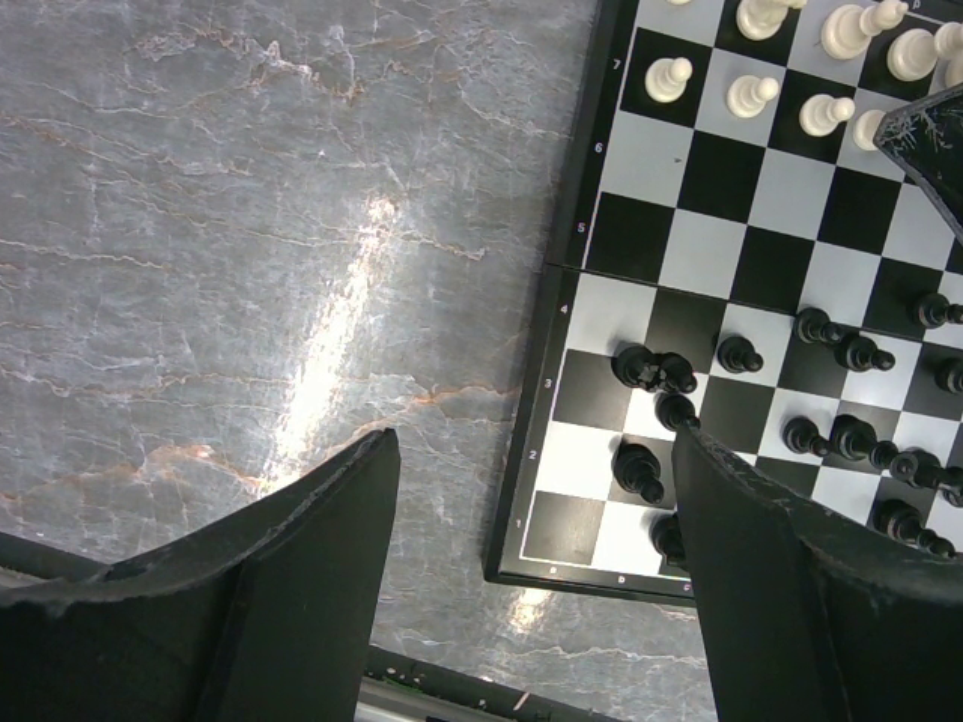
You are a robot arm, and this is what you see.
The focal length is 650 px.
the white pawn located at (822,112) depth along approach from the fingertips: 15.9 cm
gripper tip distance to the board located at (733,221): 16.3 cm
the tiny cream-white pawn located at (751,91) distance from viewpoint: 25.2 cm
